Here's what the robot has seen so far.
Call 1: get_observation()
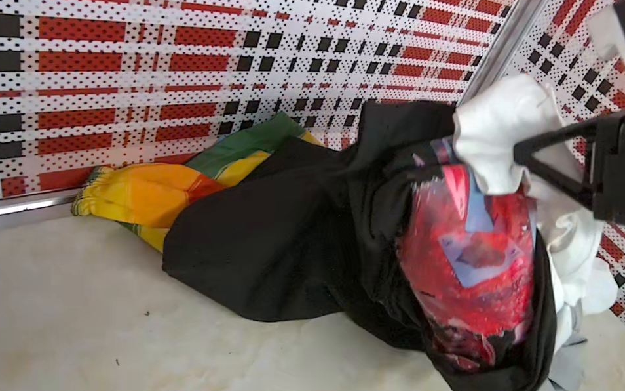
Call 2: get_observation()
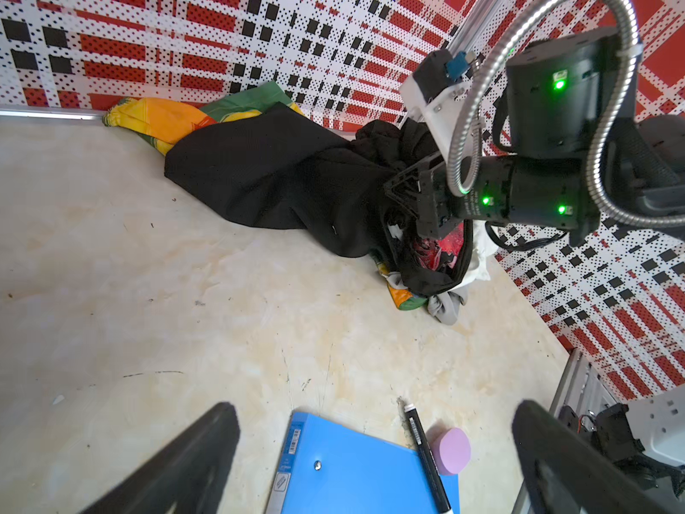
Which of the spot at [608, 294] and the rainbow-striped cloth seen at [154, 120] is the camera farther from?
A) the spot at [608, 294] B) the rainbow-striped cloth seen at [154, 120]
A)
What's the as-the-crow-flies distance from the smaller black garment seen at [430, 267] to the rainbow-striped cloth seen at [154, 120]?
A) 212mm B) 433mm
B)
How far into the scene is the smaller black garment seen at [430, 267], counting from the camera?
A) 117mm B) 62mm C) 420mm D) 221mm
C)
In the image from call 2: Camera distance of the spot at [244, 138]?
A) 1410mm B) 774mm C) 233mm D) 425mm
D)
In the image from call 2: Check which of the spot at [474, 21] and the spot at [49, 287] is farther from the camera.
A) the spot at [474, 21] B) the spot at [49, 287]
A)
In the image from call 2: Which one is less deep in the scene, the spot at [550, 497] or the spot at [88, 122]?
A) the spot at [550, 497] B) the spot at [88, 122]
A)
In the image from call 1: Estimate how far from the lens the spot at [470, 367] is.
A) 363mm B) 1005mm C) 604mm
A)
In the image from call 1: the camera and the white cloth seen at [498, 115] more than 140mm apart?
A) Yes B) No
A)
